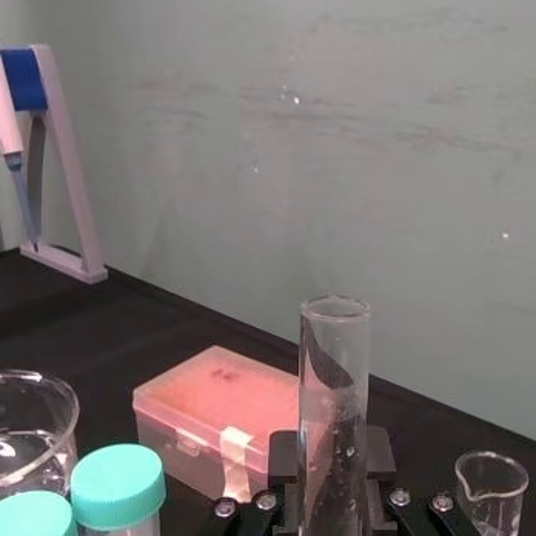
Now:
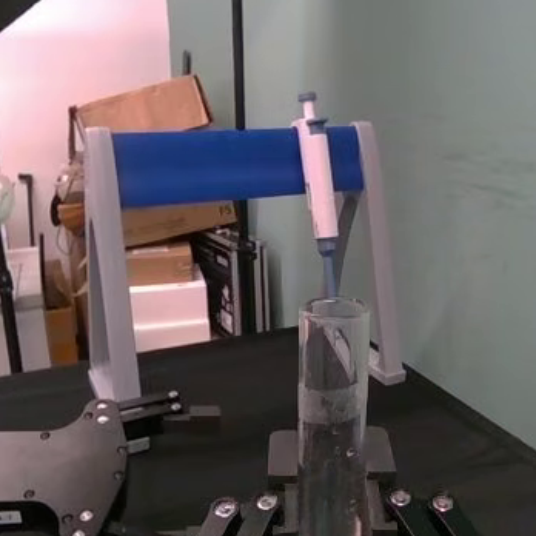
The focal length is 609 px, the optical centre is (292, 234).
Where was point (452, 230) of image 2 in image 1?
[154, 153]
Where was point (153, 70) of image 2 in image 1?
out of view
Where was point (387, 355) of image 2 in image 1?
[88, 258]
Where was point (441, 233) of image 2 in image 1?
[145, 157]
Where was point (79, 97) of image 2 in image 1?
out of view
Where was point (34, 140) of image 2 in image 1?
out of view
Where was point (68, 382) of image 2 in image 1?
out of view
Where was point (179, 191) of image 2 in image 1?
out of view
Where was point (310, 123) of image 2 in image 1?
out of view
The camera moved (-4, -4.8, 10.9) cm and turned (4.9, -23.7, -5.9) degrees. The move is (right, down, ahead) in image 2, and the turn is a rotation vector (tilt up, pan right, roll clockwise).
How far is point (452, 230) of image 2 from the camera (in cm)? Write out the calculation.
Match in image 1: (154, 153)
Lens distortion: small
Corrected for the turn = (154, 153) rotated by (-4.9, 23.7, 5.9) degrees = (416, 206)
Disparity in x = 416 − 452 = -36 px
Pixels from centre = 416 − 292 = 124 px
Depth = (focal length × move right − pixels from centre × move ahead) ÷ disparity = (609 × (-4) − 124 × 10.9) ÷ (-36) = (-2436 − 1351.6) ÷ (-36) = -3787.6 ÷ (-36) = 105.2 cm
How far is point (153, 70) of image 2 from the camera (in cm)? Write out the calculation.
Match in image 1: out of view, so can't triangulate
Estimated depth ≈ 261.4 cm
